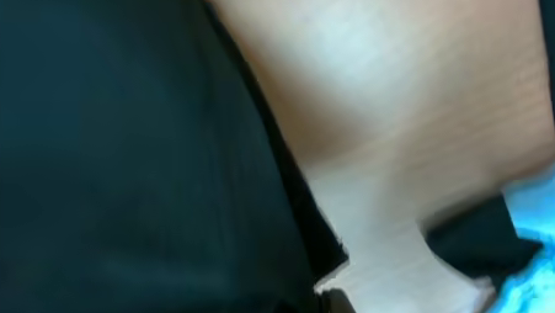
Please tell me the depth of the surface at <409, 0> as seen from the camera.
Estimated at 29.6 centimeters.
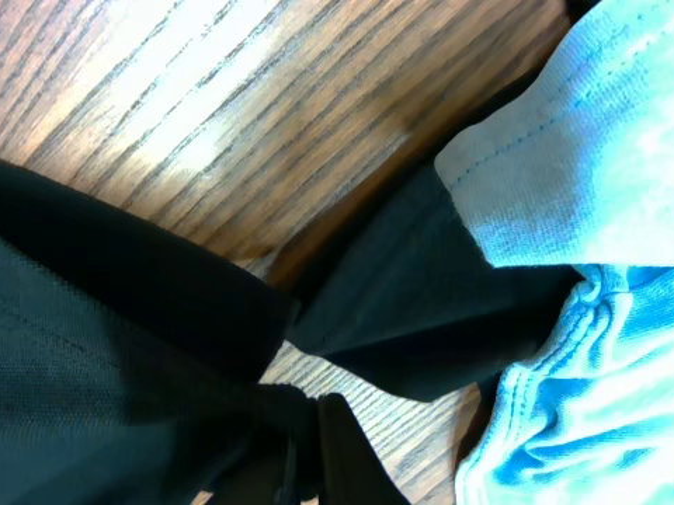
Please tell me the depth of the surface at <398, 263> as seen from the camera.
Estimated at 13.4 centimeters.
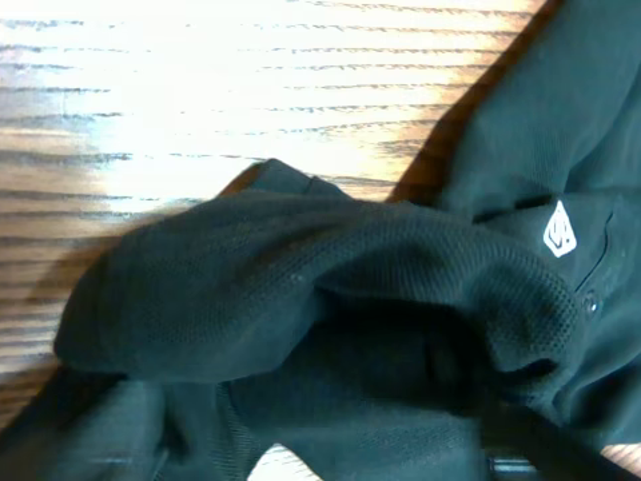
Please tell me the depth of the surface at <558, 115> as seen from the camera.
Estimated at 18.1 centimeters.
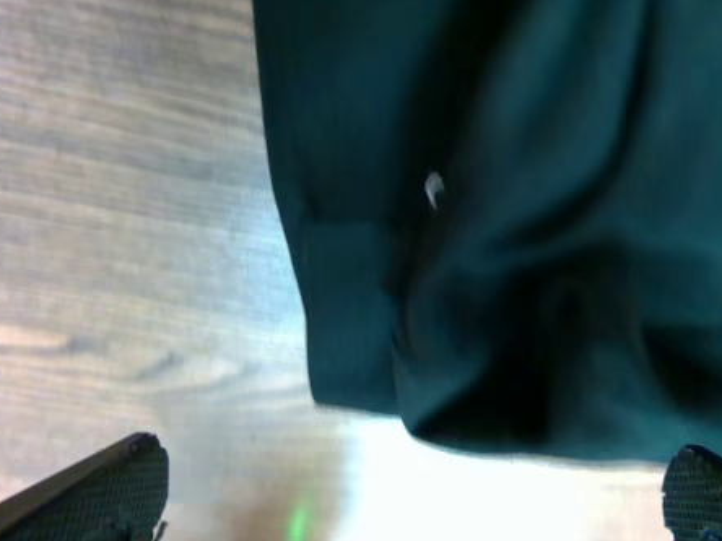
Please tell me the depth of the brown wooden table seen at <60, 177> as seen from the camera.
Estimated at 17.9 centimeters.
